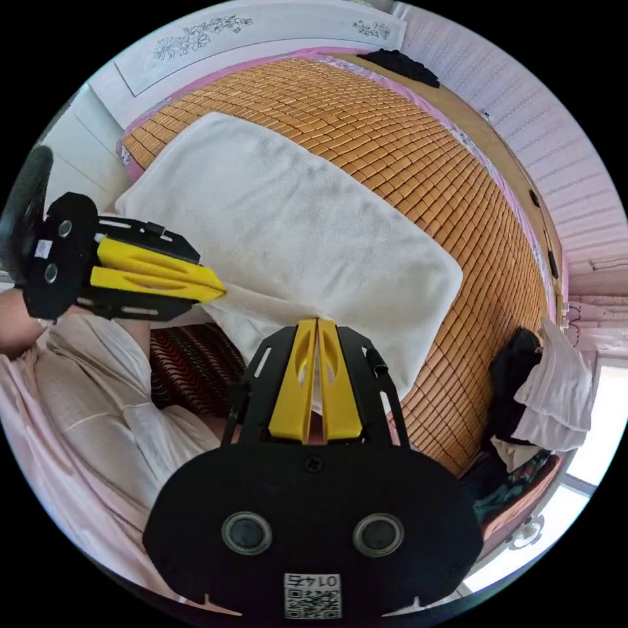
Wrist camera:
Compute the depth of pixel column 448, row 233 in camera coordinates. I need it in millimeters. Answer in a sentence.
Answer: From the lens, pixel column 448, row 233 is about 283mm away.
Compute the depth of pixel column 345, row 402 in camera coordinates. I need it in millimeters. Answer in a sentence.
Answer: From the lens, pixel column 345, row 402 is about 68mm away.
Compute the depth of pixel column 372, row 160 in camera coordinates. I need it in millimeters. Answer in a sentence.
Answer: From the lens, pixel column 372, row 160 is about 258mm away.
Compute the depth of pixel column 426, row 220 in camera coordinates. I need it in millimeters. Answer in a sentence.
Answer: From the lens, pixel column 426, row 220 is about 272mm away.
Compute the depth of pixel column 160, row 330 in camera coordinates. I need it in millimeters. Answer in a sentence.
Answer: From the lens, pixel column 160, row 330 is about 335mm away.
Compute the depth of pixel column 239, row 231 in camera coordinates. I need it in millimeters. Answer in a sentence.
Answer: From the lens, pixel column 239, row 231 is about 195mm away.
